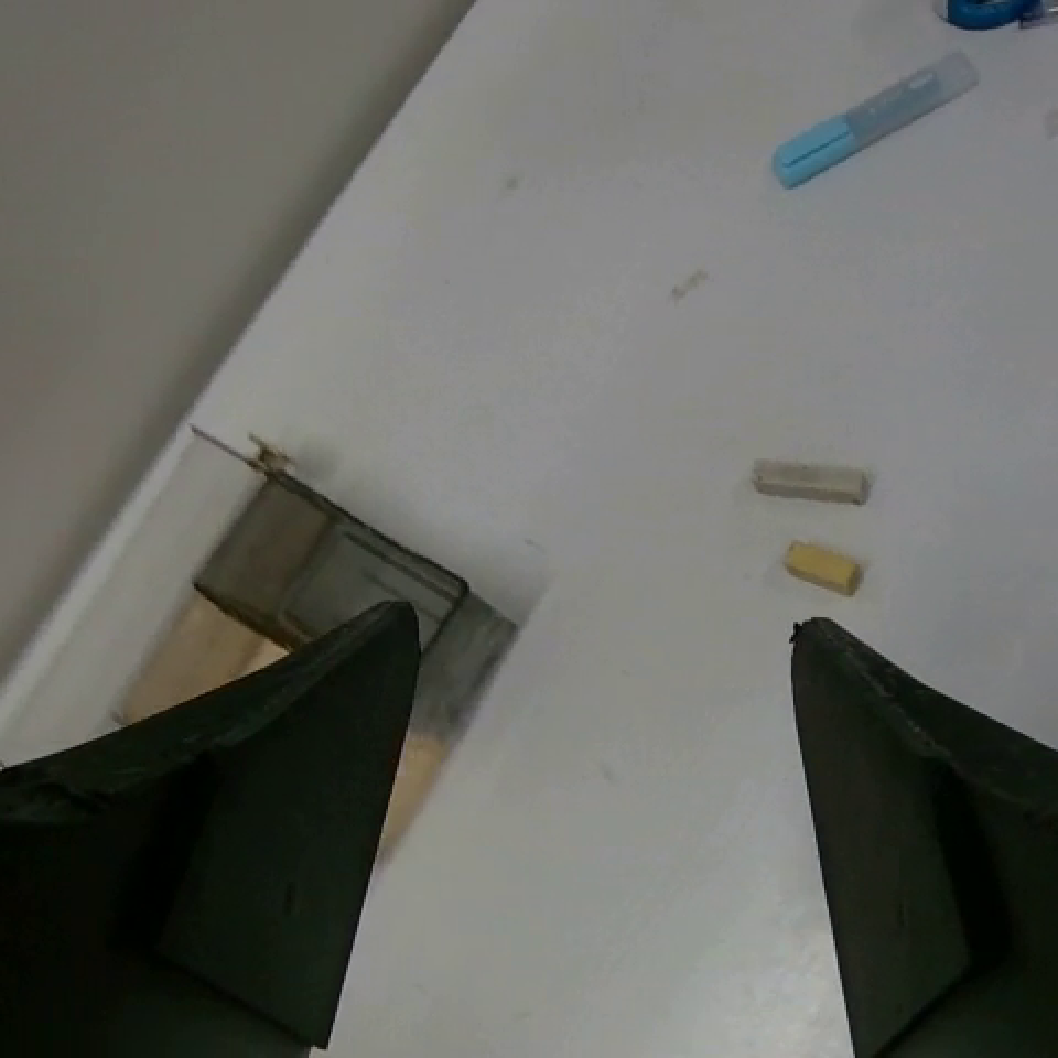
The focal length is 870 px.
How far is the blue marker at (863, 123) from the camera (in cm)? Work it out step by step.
Actual span ≈ 12.0 cm
Edges: (777, 171), (970, 65)
Apparent span = √((970 − 777)² + (171 − 65)²) = 220 px
Distance = focal length × actual span / apparent span = 870 × 12.0 / 220 = 47.5 cm
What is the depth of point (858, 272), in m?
0.468
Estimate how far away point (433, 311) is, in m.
0.575
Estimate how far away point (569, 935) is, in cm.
40.6
